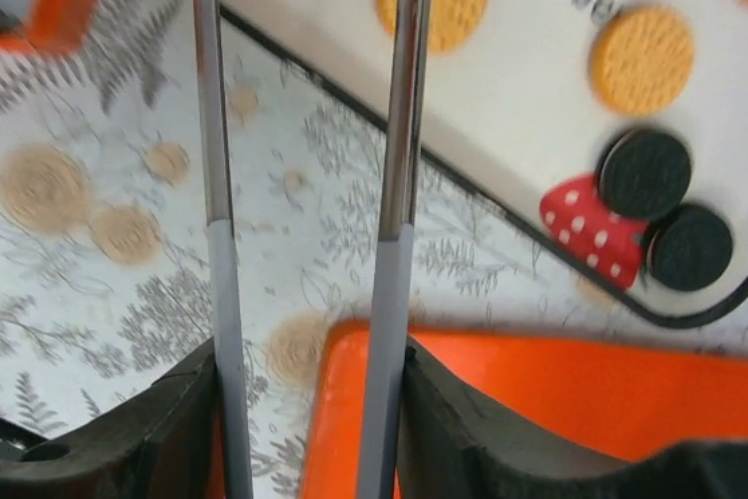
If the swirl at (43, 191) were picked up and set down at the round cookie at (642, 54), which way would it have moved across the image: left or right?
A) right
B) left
A

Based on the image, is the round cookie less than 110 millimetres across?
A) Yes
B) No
A

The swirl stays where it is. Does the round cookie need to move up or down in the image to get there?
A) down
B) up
A

